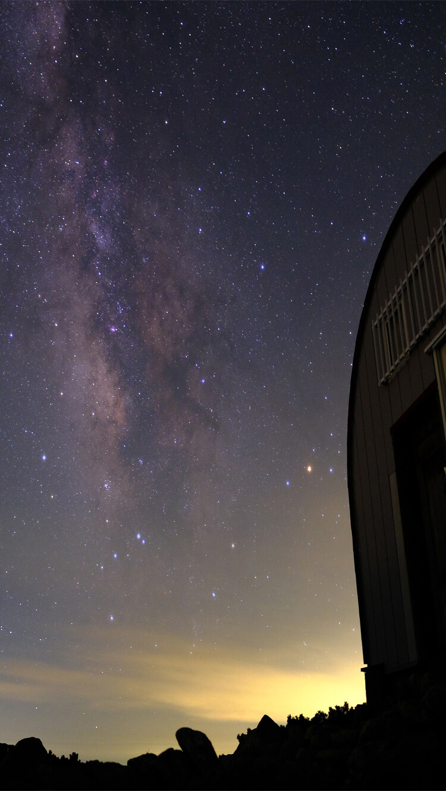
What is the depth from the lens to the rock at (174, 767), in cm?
585.9
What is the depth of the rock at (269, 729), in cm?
744.1
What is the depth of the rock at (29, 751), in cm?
683.2
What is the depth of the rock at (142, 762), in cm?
585.9
